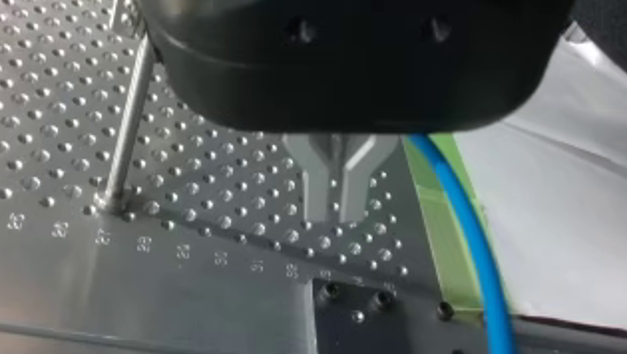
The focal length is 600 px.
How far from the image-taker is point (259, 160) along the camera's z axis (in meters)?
0.38

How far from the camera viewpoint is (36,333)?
0.826 ft

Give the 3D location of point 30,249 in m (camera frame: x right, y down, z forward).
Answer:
(-0.131, 0.034, 0.276)

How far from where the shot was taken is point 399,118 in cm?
9.4

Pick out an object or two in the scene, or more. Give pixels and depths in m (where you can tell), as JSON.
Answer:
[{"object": "plain post", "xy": [130, 122], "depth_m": 0.274}, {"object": "cable", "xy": [474, 247]}]

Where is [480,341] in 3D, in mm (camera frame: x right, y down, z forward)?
(94, 93, 346)

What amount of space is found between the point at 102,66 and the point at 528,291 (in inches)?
12.09

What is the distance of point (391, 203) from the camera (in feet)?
1.30

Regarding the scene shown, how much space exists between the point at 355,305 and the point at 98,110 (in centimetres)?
18.7

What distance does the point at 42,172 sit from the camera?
0.31 m

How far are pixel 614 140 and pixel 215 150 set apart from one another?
1.408 ft

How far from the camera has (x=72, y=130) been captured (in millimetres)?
335

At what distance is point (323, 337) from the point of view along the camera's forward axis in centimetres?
30.0

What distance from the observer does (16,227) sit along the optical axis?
281 millimetres

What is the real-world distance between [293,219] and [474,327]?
120 millimetres

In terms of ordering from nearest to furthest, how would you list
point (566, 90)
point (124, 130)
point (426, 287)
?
1. point (124, 130)
2. point (426, 287)
3. point (566, 90)

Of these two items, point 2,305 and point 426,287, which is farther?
point 426,287

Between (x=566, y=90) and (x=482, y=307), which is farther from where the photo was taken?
(x=566, y=90)
